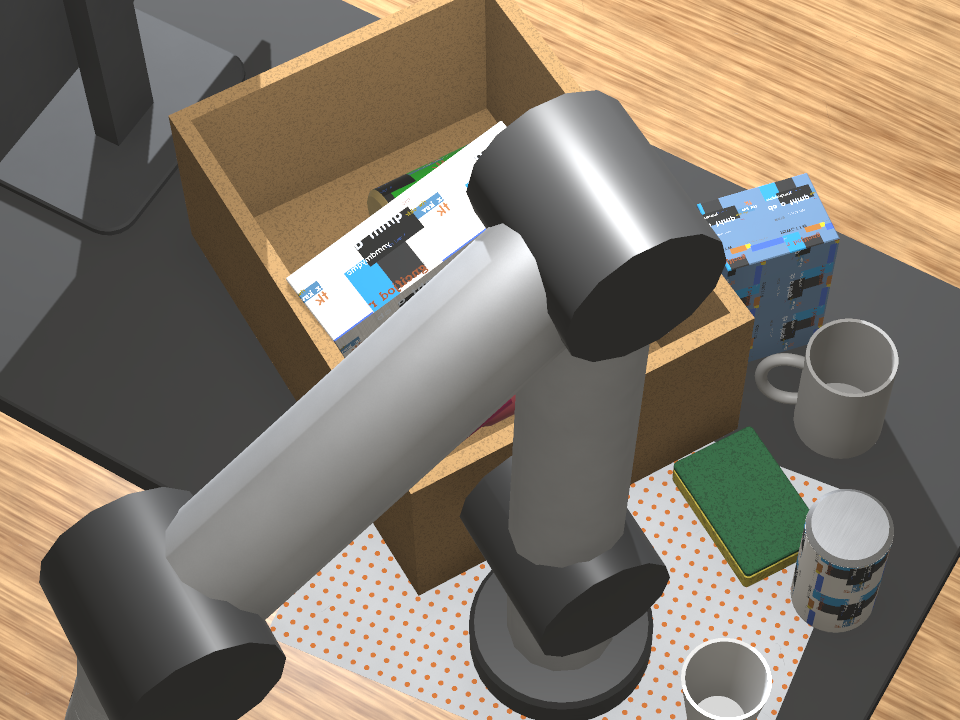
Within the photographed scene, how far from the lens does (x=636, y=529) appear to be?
1759 millimetres

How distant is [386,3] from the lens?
11.409 feet

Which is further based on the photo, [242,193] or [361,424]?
[242,193]

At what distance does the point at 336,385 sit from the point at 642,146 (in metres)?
0.226

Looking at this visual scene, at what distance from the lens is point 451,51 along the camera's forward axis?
209.5cm

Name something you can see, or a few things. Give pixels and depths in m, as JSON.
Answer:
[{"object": "can", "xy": [841, 560], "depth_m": 1.822}, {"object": "box", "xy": [777, 259], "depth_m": 1.928}]

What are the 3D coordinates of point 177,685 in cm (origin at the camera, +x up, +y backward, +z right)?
(-18.7, -141.9, -17.4)

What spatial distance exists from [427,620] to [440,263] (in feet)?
0.932

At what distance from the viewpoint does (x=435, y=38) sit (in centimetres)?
206.8

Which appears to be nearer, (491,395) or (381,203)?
(491,395)

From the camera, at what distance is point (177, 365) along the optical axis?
205.9 cm

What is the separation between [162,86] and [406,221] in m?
0.404

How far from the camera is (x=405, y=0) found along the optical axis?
137.00 inches

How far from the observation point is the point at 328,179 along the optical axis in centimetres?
214.7

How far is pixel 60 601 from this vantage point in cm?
146.1

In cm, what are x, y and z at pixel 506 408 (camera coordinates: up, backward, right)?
(-3.9, -198.7, 2.1)

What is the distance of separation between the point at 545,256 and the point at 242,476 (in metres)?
0.221

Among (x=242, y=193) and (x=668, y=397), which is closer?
(x=668, y=397)
